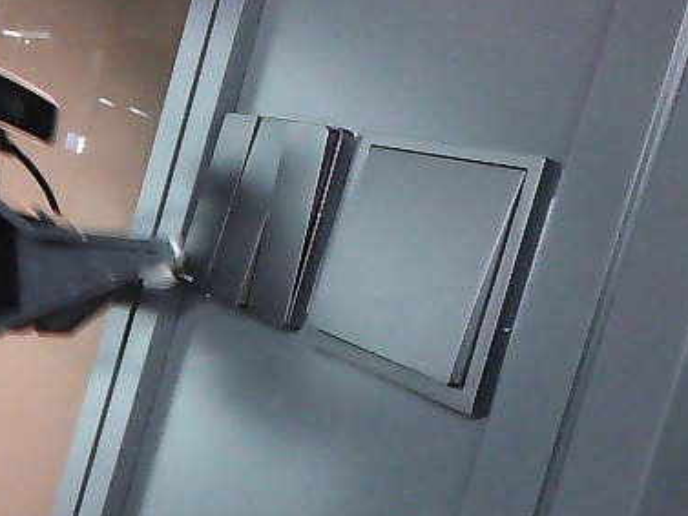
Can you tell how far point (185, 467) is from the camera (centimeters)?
45.2cm
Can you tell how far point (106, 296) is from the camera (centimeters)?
40.4cm
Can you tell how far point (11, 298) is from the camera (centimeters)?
37.9cm
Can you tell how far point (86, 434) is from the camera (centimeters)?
48.4cm
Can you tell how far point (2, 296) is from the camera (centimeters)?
37.6cm
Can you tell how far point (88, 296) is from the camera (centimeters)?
39.3cm
